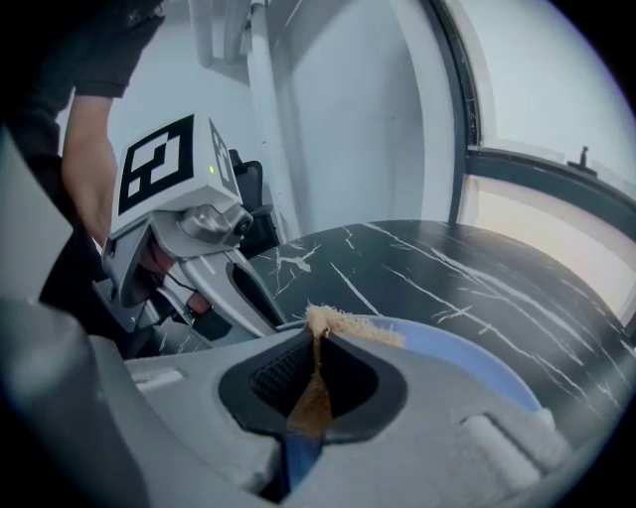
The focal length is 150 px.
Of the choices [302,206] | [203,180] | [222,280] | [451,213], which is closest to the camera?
[203,180]

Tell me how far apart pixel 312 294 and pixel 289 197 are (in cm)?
71.2

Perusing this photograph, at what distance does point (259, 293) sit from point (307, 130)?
0.899 m

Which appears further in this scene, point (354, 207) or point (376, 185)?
point (354, 207)

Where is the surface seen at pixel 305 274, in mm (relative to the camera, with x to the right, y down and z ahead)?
(-21, 32, 229)

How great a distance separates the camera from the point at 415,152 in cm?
29.6

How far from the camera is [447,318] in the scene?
0.392 ft

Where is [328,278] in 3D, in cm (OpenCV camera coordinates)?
(1.3, 3.6, 21.3)

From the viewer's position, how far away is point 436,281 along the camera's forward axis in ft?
0.549

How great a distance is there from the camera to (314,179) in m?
0.818

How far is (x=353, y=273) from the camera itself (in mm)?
214

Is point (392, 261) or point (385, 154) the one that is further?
point (385, 154)

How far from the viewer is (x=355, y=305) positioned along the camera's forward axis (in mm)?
164

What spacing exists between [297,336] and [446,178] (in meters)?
0.600

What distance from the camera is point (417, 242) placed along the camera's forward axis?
0.260 m

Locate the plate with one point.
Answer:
(467, 362)

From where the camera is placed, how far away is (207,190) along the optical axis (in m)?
0.058

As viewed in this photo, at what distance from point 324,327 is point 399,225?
1.094 ft
